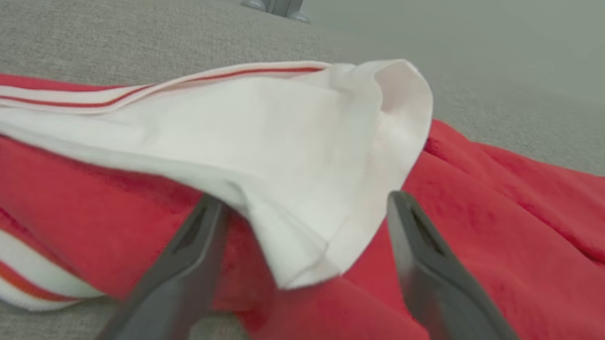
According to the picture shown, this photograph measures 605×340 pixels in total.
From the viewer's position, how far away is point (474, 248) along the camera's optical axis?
15.6 cm

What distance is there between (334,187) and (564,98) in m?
0.358

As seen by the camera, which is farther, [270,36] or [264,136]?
[270,36]

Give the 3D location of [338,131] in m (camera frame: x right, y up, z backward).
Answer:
(0.013, 0.014, -0.142)

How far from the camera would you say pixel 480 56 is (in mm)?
696

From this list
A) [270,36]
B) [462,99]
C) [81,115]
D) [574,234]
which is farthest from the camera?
[462,99]

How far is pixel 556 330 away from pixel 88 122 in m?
0.181

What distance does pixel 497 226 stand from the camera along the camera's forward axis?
0.535 ft

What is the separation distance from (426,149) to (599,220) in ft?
0.389

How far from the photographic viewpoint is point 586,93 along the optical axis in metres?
0.804

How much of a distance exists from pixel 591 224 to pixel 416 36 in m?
0.506

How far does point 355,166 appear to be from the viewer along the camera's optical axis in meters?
0.135

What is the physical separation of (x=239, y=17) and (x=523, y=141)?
21.4cm

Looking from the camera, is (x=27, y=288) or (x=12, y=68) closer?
(x=27, y=288)

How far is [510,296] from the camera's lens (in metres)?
0.142

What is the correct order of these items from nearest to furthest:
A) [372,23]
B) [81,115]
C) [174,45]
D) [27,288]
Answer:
[27,288]
[81,115]
[174,45]
[372,23]

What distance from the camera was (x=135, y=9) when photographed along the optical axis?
231mm

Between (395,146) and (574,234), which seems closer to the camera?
(395,146)

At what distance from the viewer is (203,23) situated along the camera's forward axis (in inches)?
9.65

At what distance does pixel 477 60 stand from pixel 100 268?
734 millimetres

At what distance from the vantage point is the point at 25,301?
10.3 centimetres

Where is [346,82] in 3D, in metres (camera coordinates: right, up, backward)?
(0.016, 0.033, -0.149)

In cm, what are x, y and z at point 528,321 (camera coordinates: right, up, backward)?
(8.1, -5.4, -13.9)
